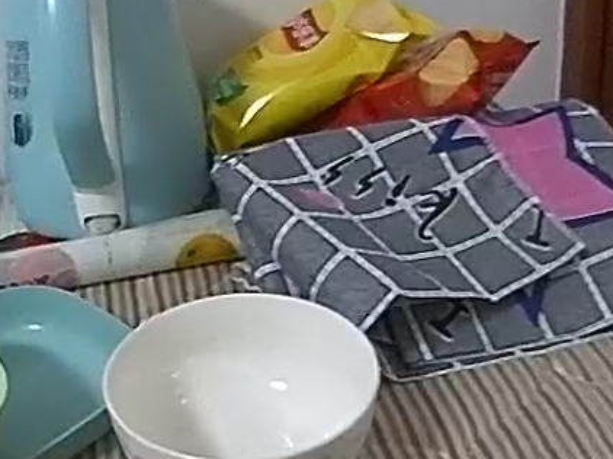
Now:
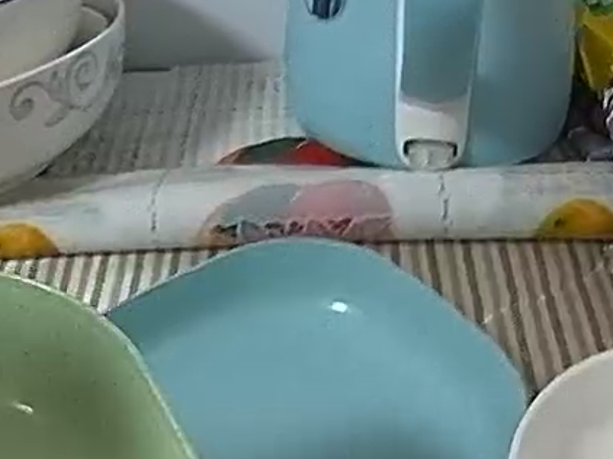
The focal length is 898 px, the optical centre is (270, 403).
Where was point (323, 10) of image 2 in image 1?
[20, 140]
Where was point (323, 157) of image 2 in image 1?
[38, 241]
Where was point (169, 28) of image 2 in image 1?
out of view
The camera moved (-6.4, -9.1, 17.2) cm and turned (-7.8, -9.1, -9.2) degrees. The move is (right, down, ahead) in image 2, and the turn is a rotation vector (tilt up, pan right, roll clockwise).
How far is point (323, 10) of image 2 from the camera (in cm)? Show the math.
Same point in image 1: (20, 140)
Lens distortion: too large to triangulate
Depth by eye ≈ 37.1 cm
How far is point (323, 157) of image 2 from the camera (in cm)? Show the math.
Same point in image 1: (38, 241)
Lens distortion: too large to triangulate
Depth by eye ≈ 42.9 cm
